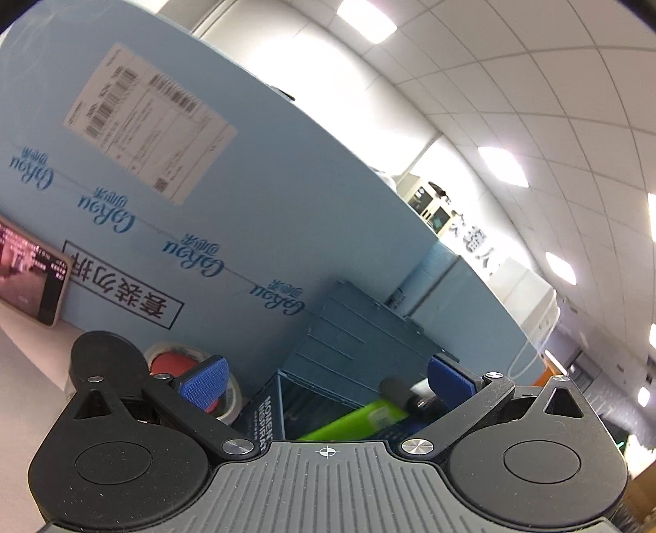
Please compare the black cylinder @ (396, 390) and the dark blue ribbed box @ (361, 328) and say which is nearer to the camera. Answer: the black cylinder
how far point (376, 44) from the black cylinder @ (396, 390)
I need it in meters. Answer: 3.62 m
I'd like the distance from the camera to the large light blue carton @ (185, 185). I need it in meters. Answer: 0.20 m
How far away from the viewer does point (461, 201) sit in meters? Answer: 4.10 m
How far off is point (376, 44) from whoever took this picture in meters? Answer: 2.57 m
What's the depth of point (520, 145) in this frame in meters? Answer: 2.43 m
